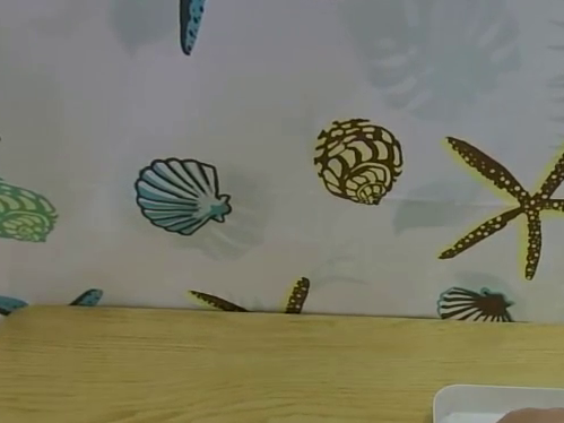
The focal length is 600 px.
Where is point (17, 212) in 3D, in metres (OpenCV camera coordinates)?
(-0.251, 0.005, 0.691)

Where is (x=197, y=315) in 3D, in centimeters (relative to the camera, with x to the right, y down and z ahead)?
(-9.7, 13.7, 75.3)

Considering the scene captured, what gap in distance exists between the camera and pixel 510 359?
61.9 cm

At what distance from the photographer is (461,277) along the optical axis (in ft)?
2.102

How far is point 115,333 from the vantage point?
2.431ft

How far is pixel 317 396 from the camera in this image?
0.609 metres

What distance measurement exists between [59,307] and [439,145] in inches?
19.61

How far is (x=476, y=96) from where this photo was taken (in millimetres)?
511

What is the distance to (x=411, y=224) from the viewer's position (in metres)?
0.614

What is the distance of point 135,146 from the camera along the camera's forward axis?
0.604 meters

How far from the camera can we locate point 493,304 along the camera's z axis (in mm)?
657

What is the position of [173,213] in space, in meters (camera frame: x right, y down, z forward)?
(-0.102, 0.005, 0.648)

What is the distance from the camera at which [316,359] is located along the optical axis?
65.4cm
